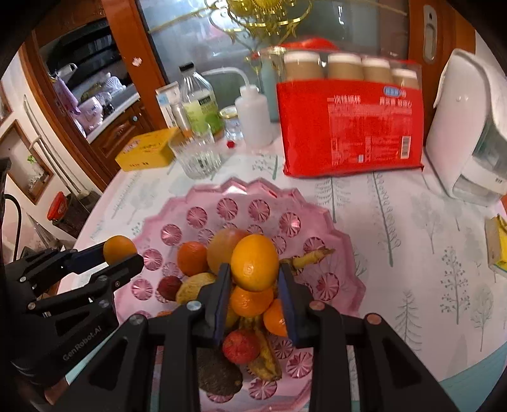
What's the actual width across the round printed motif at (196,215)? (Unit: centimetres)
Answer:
2.9 centimetres.
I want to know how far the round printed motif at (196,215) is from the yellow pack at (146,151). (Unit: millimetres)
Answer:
268 millimetres.
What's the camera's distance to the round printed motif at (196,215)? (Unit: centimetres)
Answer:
25.5 centimetres.
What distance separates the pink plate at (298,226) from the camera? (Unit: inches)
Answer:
8.6 inches.
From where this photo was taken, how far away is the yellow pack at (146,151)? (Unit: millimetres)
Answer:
387 millimetres.
